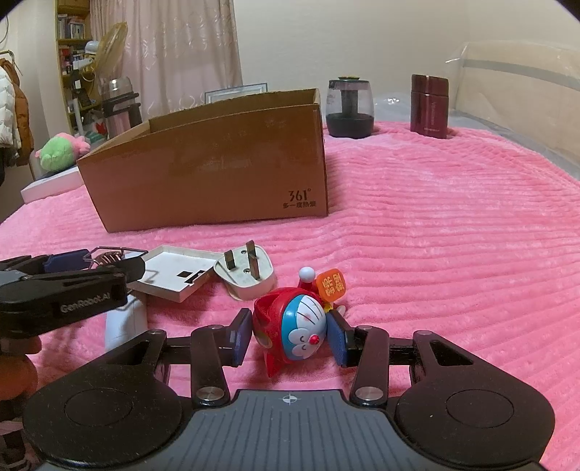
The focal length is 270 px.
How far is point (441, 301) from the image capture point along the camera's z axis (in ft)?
0.618

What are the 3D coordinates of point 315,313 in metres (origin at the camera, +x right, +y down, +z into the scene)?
(0.013, 0.030, 0.128)

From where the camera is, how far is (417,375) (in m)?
0.073

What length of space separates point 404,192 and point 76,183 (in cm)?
84.0

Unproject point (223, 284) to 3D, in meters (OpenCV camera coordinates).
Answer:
(-0.058, 0.031, 0.236)

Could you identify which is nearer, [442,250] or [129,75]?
[442,250]

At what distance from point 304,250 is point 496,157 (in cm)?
57.5

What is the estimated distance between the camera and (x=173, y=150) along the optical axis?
26.9 cm

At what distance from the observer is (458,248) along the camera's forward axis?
0.240 m

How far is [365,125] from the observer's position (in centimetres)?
60.0

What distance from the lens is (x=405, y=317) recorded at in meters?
0.182

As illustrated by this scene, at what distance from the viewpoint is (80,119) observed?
4.368ft

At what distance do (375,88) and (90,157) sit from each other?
1.390 meters

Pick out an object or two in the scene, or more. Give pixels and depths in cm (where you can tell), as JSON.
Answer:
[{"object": "dark glass jar", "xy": [350, 108]}, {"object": "open brown cardboard box", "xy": [218, 174], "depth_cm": 28.5}, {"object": "white square switch plate", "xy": [174, 271], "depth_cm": 23.7}, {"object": "dark red flask", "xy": [430, 107], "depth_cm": 58.4}, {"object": "white plug adapter", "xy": [245, 277], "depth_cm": 22.4}, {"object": "pink ribbed blanket", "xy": [453, 224], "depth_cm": 27.7}]

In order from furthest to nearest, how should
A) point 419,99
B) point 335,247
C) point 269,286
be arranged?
1. point 419,99
2. point 335,247
3. point 269,286

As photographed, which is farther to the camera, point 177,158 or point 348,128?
point 348,128

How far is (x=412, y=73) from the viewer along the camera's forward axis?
113.9 centimetres

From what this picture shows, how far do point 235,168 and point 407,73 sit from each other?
4.641 ft
